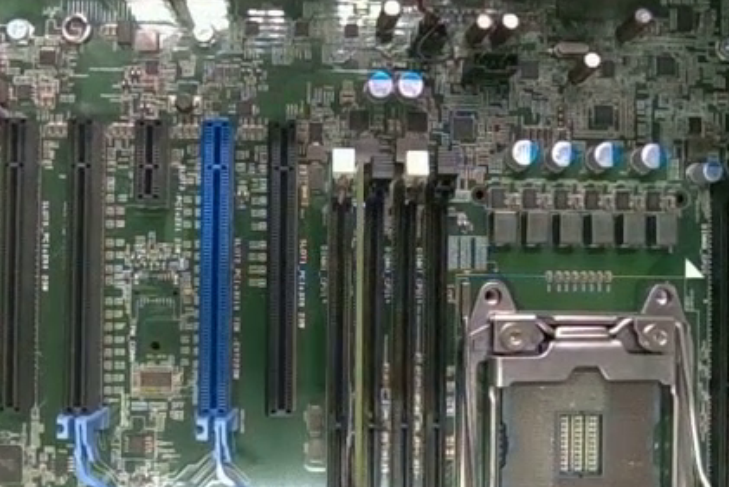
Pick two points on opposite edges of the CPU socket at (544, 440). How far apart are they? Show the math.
Actual span ≈ 7.9 cm
Edges: (457, 439), (700, 444)
Span in pixels = √((700 - 457)² + (444 - 439)²) = 243 px
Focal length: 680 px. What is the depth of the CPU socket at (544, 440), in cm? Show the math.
Depth = focal length × actual span / span in pixels = 680 × 7.9 / 243 = 22.1 cm
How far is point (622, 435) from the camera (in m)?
0.217
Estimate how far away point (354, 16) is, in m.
0.220
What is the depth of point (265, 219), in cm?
21.7
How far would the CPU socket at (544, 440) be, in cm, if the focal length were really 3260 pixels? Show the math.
Depth = focal length × actual span / span in pixels = 3260 × 7.9 / 243 = 106.0 cm
